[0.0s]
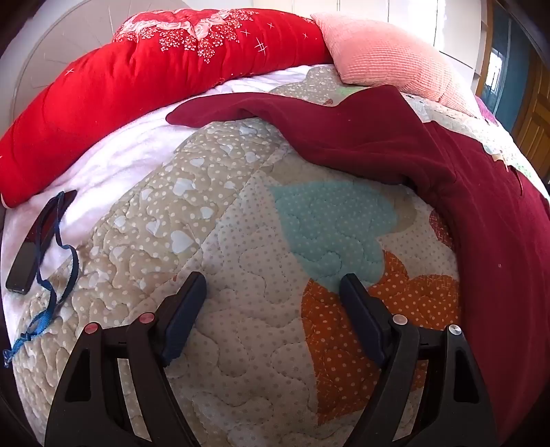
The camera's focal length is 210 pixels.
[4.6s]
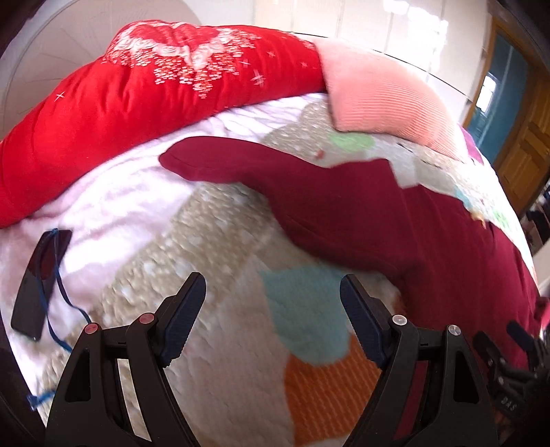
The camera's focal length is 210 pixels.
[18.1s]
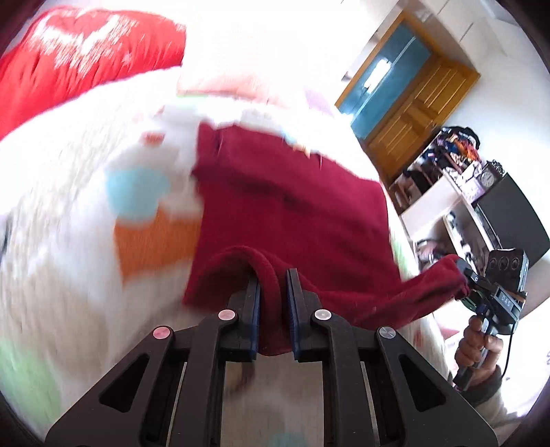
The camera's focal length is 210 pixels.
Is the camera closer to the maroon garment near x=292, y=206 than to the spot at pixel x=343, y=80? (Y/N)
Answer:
Y
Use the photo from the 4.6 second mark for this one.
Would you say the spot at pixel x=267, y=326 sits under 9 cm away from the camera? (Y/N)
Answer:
N
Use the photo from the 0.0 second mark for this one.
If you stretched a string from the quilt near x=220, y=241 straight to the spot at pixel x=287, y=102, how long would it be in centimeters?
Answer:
18.6 cm
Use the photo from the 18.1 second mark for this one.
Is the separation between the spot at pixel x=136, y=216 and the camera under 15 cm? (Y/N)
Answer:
N
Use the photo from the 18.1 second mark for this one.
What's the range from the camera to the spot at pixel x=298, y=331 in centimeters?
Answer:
6.7 cm
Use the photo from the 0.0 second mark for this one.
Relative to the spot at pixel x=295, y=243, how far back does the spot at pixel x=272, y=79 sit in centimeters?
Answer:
25.3 cm
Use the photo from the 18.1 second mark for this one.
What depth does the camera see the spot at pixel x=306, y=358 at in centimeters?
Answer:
6.1 cm
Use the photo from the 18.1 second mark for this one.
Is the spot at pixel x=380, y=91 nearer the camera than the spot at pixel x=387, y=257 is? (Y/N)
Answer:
N
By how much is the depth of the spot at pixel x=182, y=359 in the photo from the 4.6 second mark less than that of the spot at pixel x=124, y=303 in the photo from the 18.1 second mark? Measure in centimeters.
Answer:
2.7 cm
